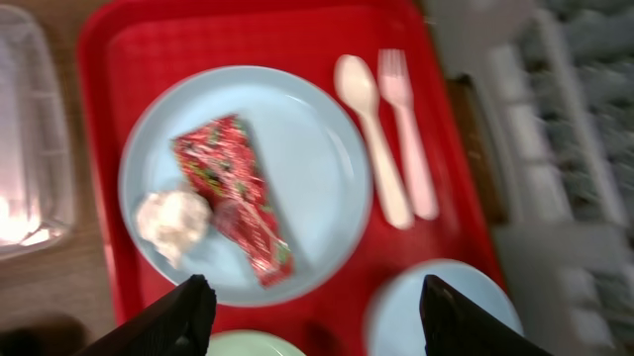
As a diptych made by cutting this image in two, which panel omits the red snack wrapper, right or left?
right
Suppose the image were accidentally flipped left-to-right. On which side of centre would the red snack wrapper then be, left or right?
right
